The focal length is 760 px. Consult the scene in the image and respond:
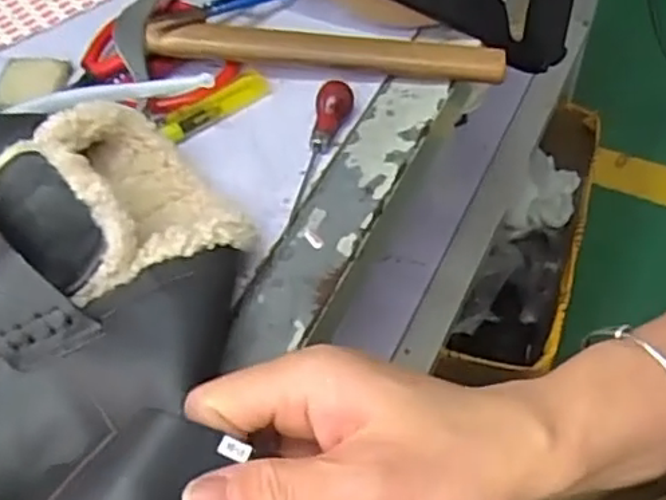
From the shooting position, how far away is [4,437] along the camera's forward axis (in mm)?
313

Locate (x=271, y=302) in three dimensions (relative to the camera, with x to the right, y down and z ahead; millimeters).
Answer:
(-31, 26, 380)

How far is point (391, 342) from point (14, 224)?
0.518 m

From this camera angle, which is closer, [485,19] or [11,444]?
[11,444]

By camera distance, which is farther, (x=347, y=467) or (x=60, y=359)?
(x=60, y=359)

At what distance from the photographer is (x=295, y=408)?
0.810ft

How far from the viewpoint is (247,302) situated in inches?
15.05

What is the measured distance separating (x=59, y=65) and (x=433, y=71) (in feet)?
0.779

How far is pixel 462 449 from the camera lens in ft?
0.766

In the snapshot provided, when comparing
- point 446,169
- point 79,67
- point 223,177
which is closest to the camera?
point 223,177

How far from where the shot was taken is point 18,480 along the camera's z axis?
12.06 inches

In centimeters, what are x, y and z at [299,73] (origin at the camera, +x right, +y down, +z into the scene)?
(-2.1, -11.0, 47.3)

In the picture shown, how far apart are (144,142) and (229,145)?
5.5 cm

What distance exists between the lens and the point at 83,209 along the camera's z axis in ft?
1.149

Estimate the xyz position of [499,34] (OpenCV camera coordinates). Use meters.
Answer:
(0.120, -0.156, 0.542)

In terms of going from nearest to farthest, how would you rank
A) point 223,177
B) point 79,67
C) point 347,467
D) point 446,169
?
1. point 347,467
2. point 223,177
3. point 79,67
4. point 446,169

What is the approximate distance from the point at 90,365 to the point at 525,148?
835 millimetres

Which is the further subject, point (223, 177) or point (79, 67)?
point (79, 67)

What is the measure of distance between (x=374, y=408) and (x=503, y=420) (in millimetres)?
42

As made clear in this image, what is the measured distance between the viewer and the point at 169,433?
0.799 feet

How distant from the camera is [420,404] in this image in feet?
0.787

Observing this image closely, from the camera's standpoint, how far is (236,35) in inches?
18.50
